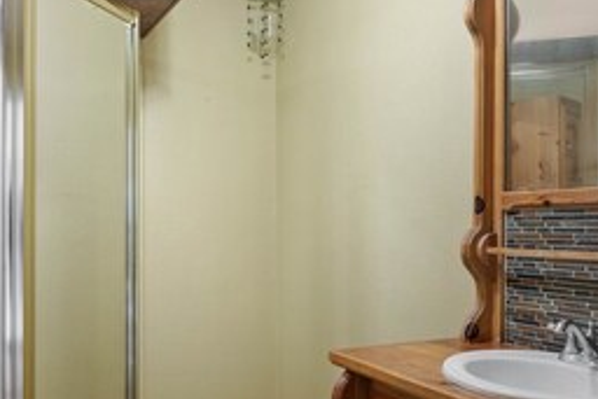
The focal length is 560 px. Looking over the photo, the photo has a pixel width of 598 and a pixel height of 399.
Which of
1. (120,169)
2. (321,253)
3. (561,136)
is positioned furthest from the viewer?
(321,253)

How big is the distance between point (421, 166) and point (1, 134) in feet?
4.63

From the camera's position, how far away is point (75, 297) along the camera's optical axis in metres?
1.94

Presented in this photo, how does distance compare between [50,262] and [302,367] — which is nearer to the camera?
[50,262]

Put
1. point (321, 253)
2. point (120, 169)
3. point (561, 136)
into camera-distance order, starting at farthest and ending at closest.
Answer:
point (321, 253) → point (120, 169) → point (561, 136)

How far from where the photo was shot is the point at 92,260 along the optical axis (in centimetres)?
203

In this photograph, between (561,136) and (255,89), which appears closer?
(561,136)

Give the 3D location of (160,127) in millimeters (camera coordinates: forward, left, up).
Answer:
(2716, 683, 341)

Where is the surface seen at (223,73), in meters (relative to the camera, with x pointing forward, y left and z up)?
(2.90, 0.40, 0.63)

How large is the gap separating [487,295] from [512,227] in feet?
0.71

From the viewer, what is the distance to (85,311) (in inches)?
78.3

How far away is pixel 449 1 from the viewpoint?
2.03 meters

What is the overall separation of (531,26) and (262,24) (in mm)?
1620

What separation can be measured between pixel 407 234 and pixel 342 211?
45 cm

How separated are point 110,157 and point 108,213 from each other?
22 cm

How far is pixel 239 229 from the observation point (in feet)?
9.65

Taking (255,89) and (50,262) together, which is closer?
(50,262)

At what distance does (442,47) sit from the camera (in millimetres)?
2048

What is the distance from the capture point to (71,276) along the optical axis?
1.92 meters

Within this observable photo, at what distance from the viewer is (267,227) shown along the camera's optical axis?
3024 millimetres

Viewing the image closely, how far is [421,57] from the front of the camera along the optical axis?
7.02 feet

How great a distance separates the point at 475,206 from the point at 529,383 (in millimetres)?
541

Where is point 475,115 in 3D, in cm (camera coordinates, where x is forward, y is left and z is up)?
(178, -54, 25)
